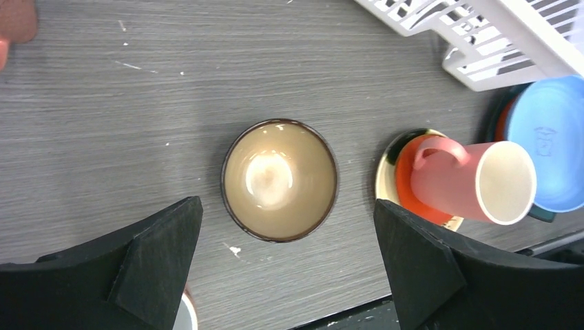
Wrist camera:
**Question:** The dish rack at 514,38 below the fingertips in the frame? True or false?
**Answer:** false

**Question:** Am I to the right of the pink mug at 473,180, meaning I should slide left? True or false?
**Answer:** false

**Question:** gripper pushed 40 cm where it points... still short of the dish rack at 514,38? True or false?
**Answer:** false

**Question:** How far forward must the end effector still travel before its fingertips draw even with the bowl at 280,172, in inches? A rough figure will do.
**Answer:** approximately 5 in

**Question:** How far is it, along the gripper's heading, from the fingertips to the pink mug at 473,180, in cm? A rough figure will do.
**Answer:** approximately 8 cm

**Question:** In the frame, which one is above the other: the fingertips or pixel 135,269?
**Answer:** the fingertips

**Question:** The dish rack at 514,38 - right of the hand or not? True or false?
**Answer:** true

